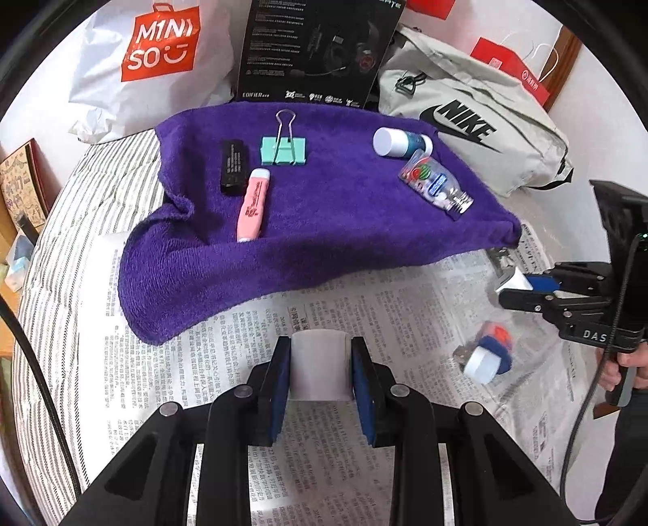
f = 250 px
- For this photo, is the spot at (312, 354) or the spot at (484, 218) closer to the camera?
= spot at (312, 354)
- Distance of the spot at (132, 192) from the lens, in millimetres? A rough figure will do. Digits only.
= 171
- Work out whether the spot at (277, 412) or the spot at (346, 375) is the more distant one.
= spot at (346, 375)
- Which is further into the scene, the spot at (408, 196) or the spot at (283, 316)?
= spot at (408, 196)
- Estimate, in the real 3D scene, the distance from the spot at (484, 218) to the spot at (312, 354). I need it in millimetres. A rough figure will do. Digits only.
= 267
